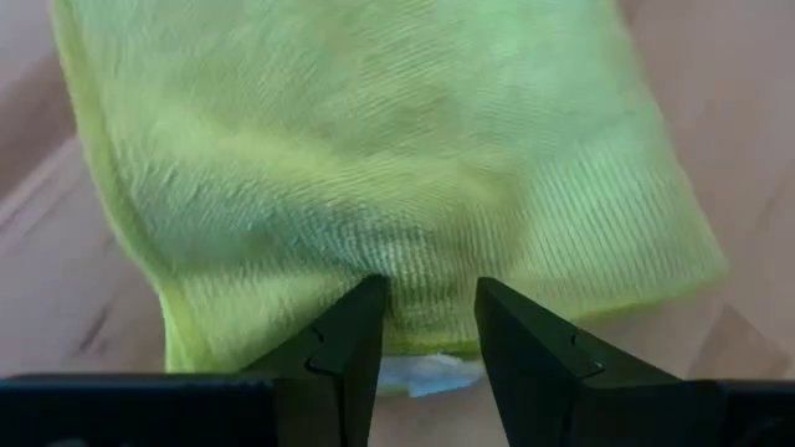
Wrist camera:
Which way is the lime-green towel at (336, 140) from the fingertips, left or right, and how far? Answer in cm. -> Left: 2.8 cm.
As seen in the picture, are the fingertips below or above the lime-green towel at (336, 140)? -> Below.
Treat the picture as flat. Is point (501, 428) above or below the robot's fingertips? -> Below.
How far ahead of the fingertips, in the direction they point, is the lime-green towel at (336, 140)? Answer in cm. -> 1.7 cm.
